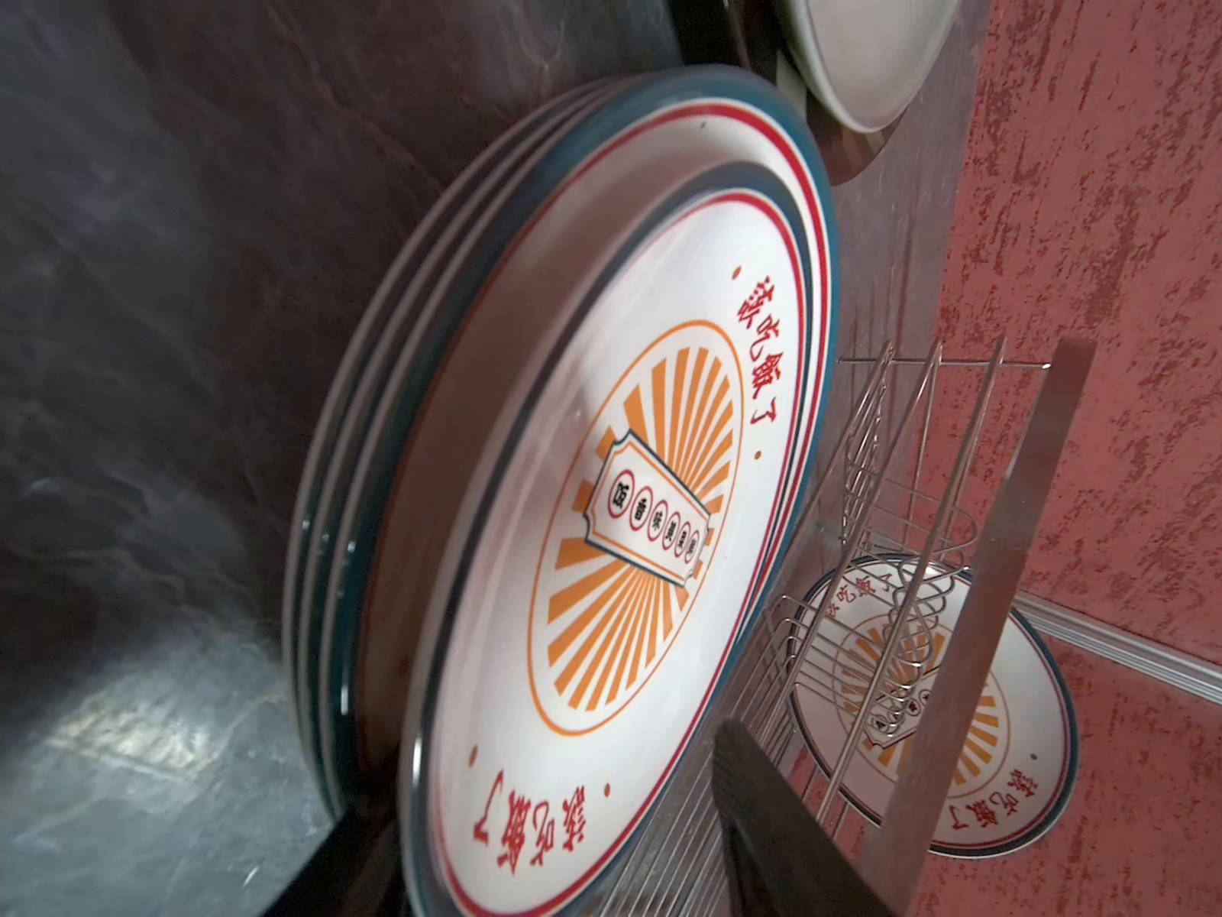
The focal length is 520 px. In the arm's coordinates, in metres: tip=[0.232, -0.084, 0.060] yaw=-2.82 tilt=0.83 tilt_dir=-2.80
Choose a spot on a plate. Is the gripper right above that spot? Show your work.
Plate: at (1016, 772)
Where the gripper would land: (528, 717)
Gap right in the picture ≈ 0.312 m
Gap up in the picture ≈ -0.236 m
Picture right, in the arm's axes = (cos(yaw), sin(yaw)) = (cos(-2.82), sin(-2.82)) = (-0.949, -0.316)
Picture up, in the arm's axes = (-sin(yaw), cos(yaw)) = (0.316, -0.949)
Move = gap right × picture right + gap up × picture up = 0.312 × (-0.949, -0.316) + (-0.236) × (0.316, -0.949) = (-0.371, 0.125) m
New position = tip + move = (0.232, -0.084) + (-0.371, 0.125) = (-0.139, 0.041) m
Length of the move = √((-0.371)² + 0.125²) = 0.391 m
Lined up (within 0.02 m)? 0.391 ≥ 0.02, so no
